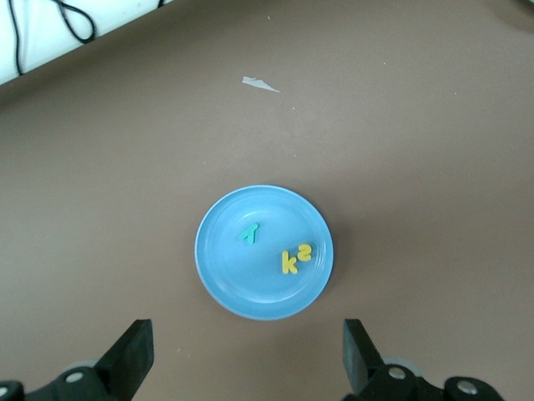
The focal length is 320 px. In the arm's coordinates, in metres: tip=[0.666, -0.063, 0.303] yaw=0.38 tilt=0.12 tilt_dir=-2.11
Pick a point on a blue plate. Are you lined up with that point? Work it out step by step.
Blue plate: pixel (238, 256)
Where the gripper would land: (283, 212)
Error right in the picture ≈ -0.068 m
Error up in the picture ≈ -0.065 m
Picture right, in the arm's axes = (cos(yaw), sin(yaw)) = (cos(0.38), sin(0.38)) = (0.929, 0.371)
Picture up, in the arm's axes = (-sin(yaw), cos(yaw)) = (-0.371, 0.929)
Move = error right × picture right + error up × picture up = -0.068 × (0.929, 0.371) + (-0.065) × (-0.371, 0.929) = (-0.039, -0.086) m
Goal = tip + move = (0.666, -0.063) + (-0.039, -0.086) = (0.627, -0.149) m
Length of the move = √((-0.039)² + (-0.086)²) = 0.094 m
Lined up (within 0.02 m)? 0.094 ≥ 0.02, so no
